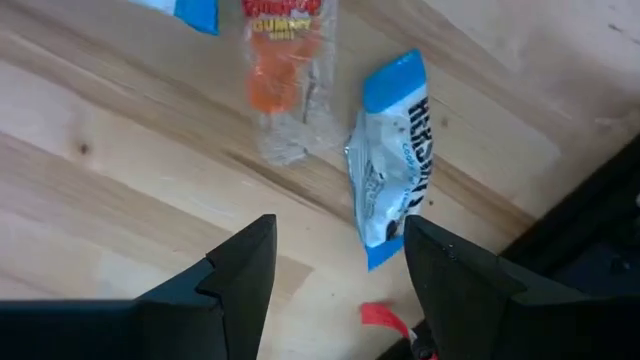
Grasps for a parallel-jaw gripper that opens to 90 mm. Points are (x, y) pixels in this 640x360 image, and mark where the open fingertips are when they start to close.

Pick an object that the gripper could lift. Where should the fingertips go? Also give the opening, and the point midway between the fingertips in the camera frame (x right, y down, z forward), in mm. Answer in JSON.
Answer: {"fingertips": [[340, 239], [413, 227]], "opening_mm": 36, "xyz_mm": [29, 27, 159]}

